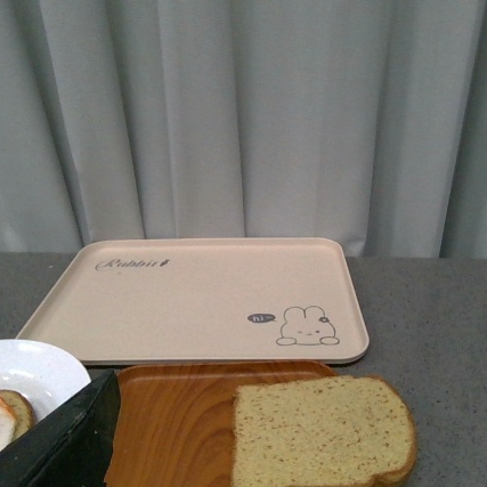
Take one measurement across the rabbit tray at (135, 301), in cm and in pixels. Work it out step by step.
Physical size ≈ 38.0 cm
Opposite edges: (42, 303), (356, 300)
Size in pixels = √((356 - 42)² + (303 - 300)²) = 314 px
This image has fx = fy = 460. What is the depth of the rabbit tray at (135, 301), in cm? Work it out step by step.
Depth = focal length × physical size / size in pixels = 460 × 38.0 / 314 = 55.7 cm
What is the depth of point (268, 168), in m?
0.615
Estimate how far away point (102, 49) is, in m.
0.527
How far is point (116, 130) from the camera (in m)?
0.578
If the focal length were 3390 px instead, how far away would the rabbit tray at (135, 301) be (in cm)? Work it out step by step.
Depth = focal length × physical size / size in pixels = 3390 × 38.0 / 314 = 410.3 cm
